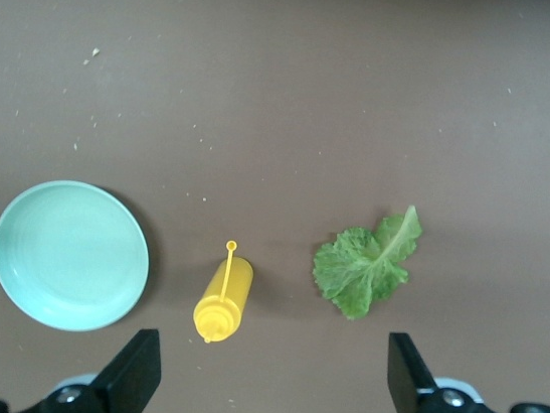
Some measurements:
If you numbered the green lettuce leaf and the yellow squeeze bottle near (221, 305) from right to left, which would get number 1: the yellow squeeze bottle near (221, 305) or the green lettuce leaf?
the green lettuce leaf
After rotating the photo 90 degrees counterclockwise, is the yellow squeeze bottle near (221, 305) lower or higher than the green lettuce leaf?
lower
